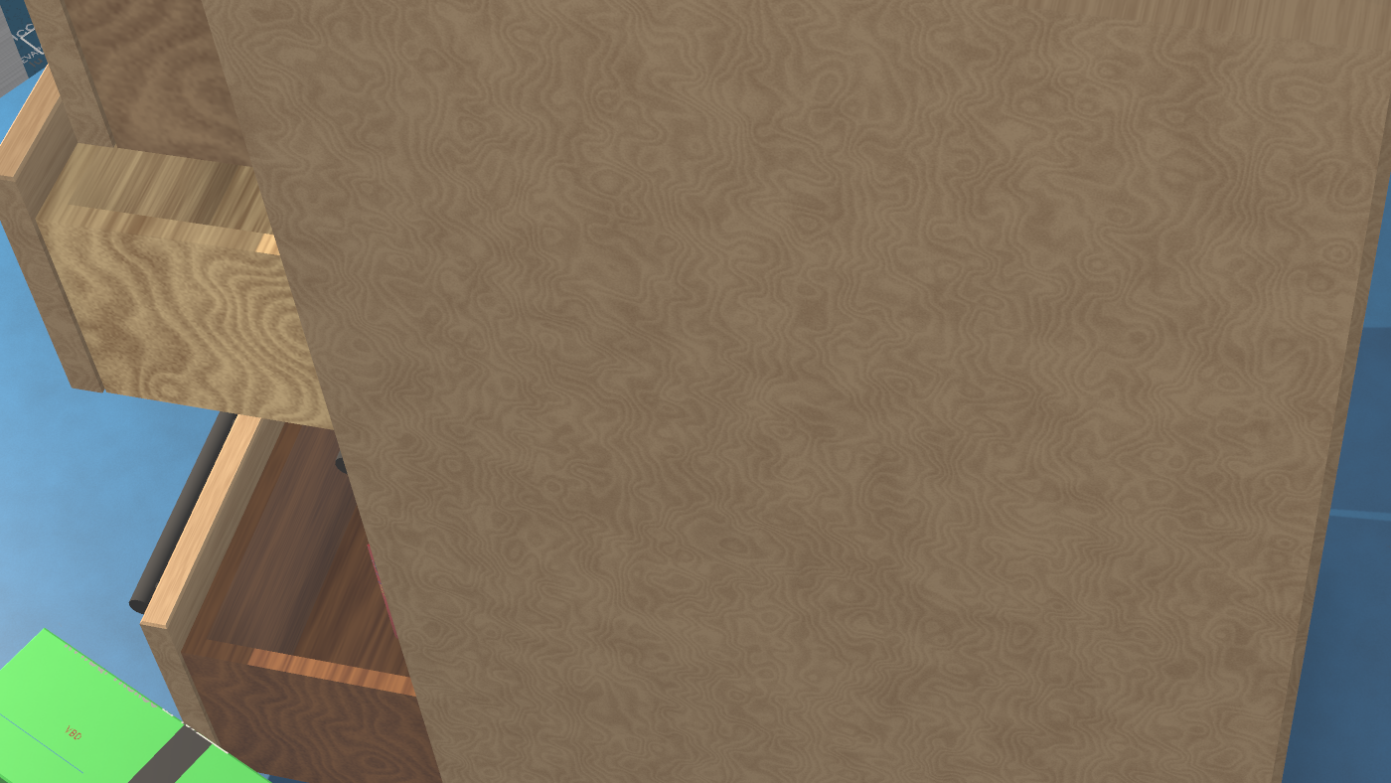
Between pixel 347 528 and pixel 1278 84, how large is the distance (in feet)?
2.161

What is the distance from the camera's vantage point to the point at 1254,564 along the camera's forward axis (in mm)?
770

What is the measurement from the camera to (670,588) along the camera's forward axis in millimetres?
864

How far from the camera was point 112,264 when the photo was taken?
0.854m

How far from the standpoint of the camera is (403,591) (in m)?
0.910

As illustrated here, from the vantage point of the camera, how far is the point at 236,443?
3.576 ft

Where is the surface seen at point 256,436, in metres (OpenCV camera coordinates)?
(-0.184, 0.019, 1.093)

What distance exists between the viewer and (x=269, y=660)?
104.4cm

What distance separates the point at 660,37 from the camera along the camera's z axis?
663mm

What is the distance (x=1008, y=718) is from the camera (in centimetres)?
87.1

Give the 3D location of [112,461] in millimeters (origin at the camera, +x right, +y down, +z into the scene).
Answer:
(-281, 34, 1255)

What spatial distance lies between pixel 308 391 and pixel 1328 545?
1.667 feet

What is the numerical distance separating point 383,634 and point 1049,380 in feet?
1.638

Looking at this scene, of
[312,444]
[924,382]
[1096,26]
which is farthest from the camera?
[312,444]

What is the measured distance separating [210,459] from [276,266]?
335 mm

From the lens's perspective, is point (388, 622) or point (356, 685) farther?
point (388, 622)

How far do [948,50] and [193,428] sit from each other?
0.702 m

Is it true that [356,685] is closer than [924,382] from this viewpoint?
No

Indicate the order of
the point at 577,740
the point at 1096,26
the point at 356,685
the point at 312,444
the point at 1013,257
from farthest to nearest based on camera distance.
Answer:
the point at 312,444 → the point at 356,685 → the point at 577,740 → the point at 1013,257 → the point at 1096,26

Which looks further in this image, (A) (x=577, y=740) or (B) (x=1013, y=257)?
(A) (x=577, y=740)

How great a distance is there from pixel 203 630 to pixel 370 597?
0.123m

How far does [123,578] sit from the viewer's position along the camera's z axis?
121.1 cm

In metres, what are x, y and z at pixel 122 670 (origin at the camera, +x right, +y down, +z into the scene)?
(-0.259, 0.126, 1.178)
